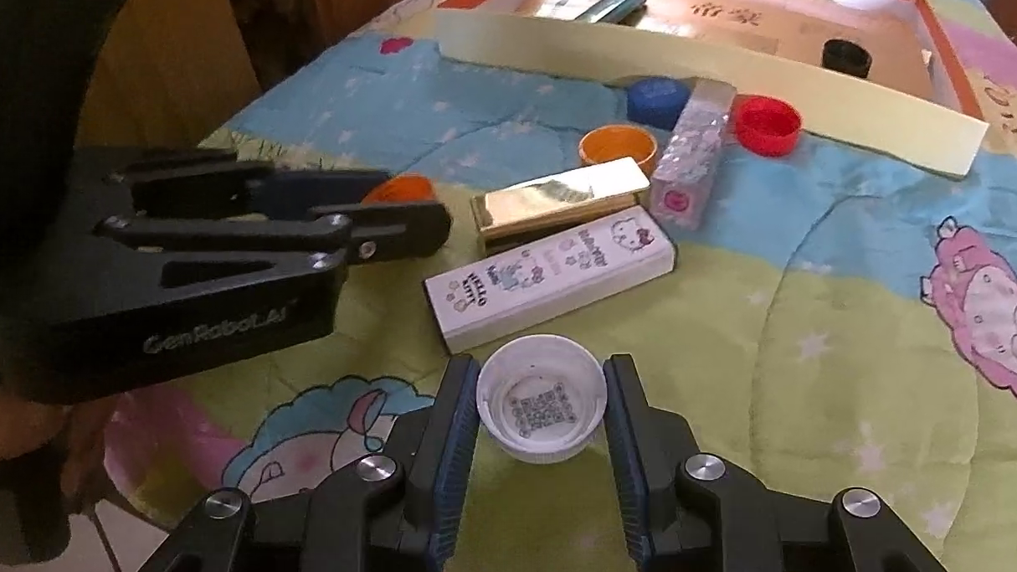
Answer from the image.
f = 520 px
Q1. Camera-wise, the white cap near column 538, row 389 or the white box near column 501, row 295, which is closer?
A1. the white cap

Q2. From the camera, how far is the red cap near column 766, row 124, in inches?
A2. 8 inches

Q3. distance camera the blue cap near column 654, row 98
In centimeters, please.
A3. 22 centimeters

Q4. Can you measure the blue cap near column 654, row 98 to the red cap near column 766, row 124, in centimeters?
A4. 5 centimeters

